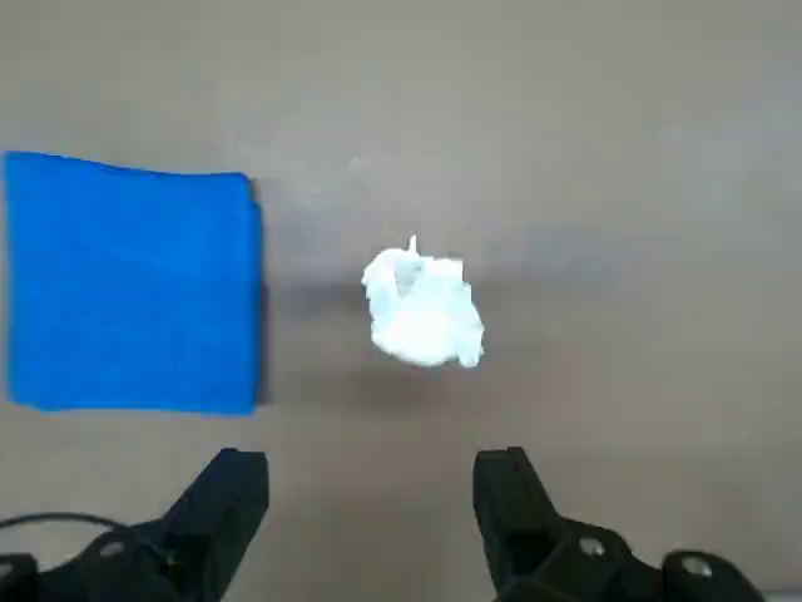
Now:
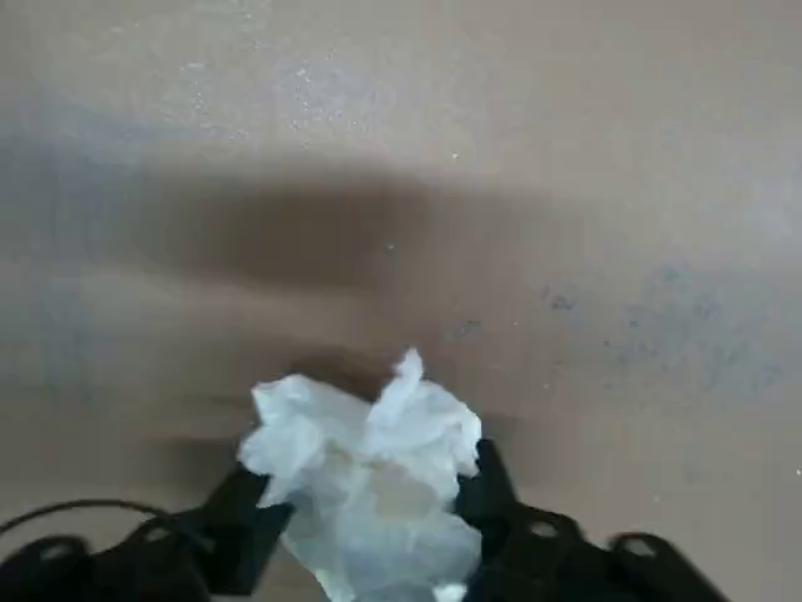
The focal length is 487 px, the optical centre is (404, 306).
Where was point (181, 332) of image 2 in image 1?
[347, 283]
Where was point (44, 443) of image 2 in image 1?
[302, 335]
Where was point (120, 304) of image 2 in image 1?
[325, 275]
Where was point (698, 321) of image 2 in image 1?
[558, 246]
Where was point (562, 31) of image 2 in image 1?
[467, 148]
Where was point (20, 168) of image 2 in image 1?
[291, 233]
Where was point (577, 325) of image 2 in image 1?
[502, 256]
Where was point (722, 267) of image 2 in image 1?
[561, 221]
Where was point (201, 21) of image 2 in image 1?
[343, 173]
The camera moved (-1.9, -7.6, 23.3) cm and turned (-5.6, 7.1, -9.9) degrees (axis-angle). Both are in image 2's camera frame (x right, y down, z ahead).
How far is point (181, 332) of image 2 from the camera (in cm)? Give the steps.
In image 1: (347, 283)
Lens distortion: small
Without the rotation = (347, 283) rotated by (5.6, -7.1, 9.9) degrees = (293, 219)
Parallax in y = 219 - 332 = -113 px
Pixels from centre = 219 - 306 = -87 px
Depth = (focal length · move down - pixels from centre · move ahead) / parallax = (487 · (-7.6) - (-87) · 23.3) / (-113) = (-3701.2 - (-2027.1)) / (-113) = -1674.1 / (-113) = 14.8 cm
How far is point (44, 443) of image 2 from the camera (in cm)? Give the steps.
In image 1: (302, 335)
Lens distortion: small
Without the rotation = (302, 335) rotated by (5.6, -7.1, 9.9) degrees = (238, 264)
Parallax in x = 238 - 44 = 194 px
Pixels from centre = 238 - 404 = -166 px
Depth = (focal length · move right - pixels from centre · move ahead) / parallax = (487 · (-1.9) - (-166) · 23.3) / 194 = (-925.3 - (-3867.8)) / 194 = 2942.5 / 194 = 15.2 cm
